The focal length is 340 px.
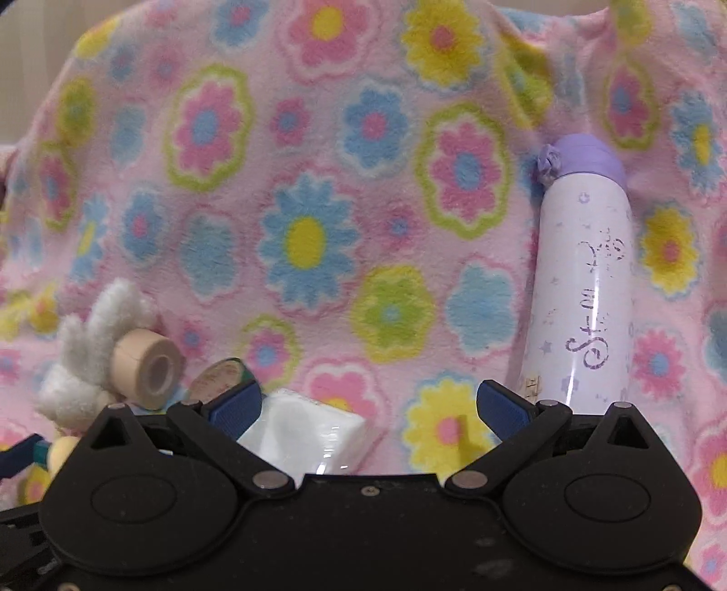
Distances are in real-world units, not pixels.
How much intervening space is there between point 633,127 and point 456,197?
0.488ft

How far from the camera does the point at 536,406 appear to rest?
9.1 cm

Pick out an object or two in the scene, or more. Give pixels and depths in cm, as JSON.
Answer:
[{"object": "bunny", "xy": [87, 364], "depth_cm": 15.1}, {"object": "tissue pack", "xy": [305, 437], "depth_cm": 15.1}, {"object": "purple cap", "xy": [588, 157], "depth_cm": 16.8}]

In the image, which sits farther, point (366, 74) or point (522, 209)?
point (522, 209)

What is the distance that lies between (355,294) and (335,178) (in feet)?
0.226

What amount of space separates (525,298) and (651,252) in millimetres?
110

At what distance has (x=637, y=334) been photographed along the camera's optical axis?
0.177m

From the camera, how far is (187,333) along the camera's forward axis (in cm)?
21.1

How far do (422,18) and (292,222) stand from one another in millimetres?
150

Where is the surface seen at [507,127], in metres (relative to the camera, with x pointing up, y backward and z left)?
(0.110, -0.184, -0.085)

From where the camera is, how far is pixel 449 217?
193 millimetres

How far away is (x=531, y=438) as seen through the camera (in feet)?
0.226

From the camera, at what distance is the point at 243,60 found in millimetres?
159

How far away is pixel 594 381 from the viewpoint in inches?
4.98

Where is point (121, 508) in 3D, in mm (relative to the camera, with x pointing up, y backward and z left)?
(-36, -38, 43)

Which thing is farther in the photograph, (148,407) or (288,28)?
(148,407)

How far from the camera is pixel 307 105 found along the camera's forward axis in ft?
0.558
